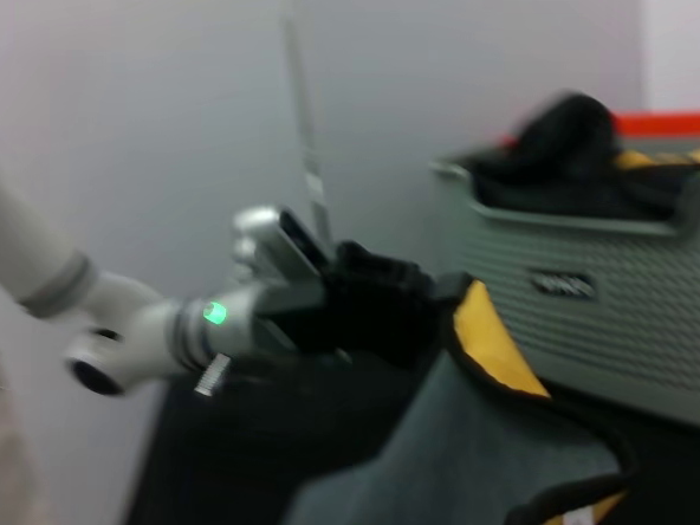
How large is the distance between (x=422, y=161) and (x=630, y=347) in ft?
1.103

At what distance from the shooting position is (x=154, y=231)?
2.420ft

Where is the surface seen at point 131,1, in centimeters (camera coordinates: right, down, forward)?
(-20.2, -24.2, 67.3)

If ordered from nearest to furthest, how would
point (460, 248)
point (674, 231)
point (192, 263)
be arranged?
point (674, 231) → point (460, 248) → point (192, 263)

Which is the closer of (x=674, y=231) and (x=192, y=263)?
(x=674, y=231)

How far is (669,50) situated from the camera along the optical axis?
2.507 feet

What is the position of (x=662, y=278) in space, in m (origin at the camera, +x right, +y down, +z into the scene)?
(0.207, 0.011, 0.474)

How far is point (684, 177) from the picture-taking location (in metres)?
0.471

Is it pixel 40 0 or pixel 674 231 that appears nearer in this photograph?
pixel 674 231

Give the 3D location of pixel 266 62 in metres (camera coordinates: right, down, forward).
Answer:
(-0.082, -0.198, 0.712)

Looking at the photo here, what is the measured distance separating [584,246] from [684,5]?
1.232ft

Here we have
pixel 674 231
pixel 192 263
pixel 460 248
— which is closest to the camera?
pixel 674 231

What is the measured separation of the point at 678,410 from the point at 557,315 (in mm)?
107

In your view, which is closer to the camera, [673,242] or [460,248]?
[673,242]

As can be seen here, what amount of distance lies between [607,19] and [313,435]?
54.0 centimetres

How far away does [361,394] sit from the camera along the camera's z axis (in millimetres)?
622

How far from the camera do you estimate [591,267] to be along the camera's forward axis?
0.515 metres

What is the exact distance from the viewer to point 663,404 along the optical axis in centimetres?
50.6

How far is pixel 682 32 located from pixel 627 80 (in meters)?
0.074

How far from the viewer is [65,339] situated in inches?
29.43

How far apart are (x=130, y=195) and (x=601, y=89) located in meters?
0.516

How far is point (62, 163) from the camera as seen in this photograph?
70.0 cm

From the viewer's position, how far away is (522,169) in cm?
58.3
